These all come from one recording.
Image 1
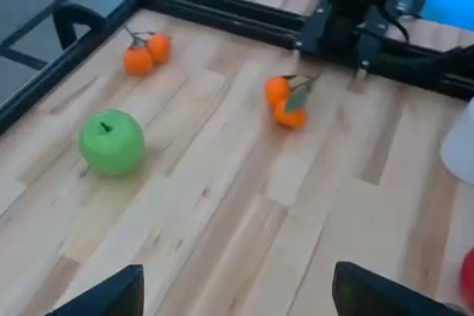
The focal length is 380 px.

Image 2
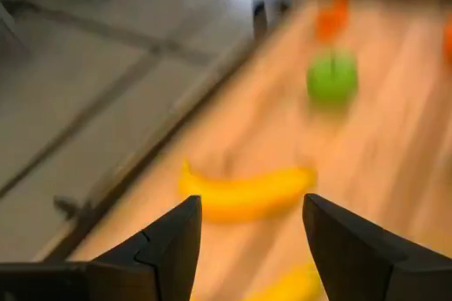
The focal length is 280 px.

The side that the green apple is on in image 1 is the left.
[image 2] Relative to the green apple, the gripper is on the left.
